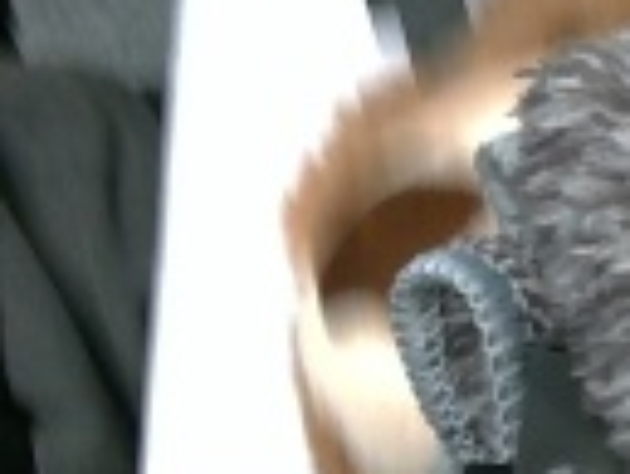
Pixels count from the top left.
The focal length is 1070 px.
Compute the depth of the spot at pixel 441,359 in camera coordinates.
10.7 cm
How far back from the spot at pixel 339,422 is the spot at pixel 26,417 along the optical axis?
20.1 cm
Which is at a greater distance from the camera, the spot at pixel 271,403 or the spot at pixel 192,31?
The spot at pixel 192,31
Range to the spot at pixel 119,237?
38.8 cm
How far does the spot at pixel 17,324 lie from the point of view of this shot?
35.8 cm
Taking depth into account, what's the distance between the spot at pixel 192,31 and the spot at pixel 119,237?
12.0 cm
